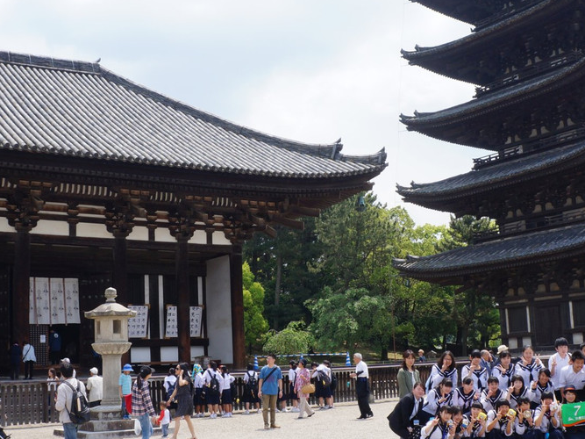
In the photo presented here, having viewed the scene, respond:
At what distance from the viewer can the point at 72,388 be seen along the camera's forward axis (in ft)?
36.1

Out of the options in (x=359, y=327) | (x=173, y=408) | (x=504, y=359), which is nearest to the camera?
(x=504, y=359)

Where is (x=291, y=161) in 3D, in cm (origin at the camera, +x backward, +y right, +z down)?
(-2317, -2, -169)

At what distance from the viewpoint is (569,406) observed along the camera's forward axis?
11.4 metres

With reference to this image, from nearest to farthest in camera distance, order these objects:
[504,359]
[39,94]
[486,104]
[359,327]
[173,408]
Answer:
[504,359], [173,408], [39,94], [486,104], [359,327]

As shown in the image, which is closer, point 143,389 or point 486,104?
point 143,389

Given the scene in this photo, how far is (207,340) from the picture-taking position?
24174mm

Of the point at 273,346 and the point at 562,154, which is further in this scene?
the point at 273,346

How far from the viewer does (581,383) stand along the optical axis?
39.8ft

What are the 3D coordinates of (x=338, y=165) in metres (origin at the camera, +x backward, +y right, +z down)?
(-23.53, 1.40, -1.62)

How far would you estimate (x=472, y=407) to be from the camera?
11086mm

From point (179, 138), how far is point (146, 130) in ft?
3.15

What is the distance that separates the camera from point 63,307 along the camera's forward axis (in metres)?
22.9

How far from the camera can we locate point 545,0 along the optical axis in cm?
2783

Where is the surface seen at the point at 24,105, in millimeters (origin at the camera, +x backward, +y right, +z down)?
(-22331, -7568, -3198)

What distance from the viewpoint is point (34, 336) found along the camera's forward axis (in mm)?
22360

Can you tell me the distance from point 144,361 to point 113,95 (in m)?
8.97

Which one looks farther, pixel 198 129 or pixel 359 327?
pixel 359 327

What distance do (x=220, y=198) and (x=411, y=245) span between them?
30452mm

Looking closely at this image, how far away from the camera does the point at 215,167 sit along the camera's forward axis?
20.5 metres

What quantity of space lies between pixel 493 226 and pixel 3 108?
38.1 meters

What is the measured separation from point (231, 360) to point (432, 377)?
1246 cm

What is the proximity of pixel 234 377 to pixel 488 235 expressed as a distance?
44.1 ft
